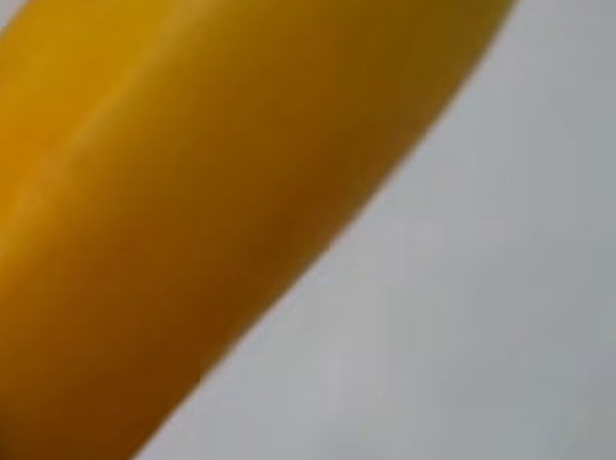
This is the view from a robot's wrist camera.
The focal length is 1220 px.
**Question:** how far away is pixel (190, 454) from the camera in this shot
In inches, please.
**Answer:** 15.7 in

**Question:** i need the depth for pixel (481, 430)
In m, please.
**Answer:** 0.371 m

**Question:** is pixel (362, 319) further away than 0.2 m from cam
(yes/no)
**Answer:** Yes

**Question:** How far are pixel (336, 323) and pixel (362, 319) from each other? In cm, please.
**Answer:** 0.9 cm

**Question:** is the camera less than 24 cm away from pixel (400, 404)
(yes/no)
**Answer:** No

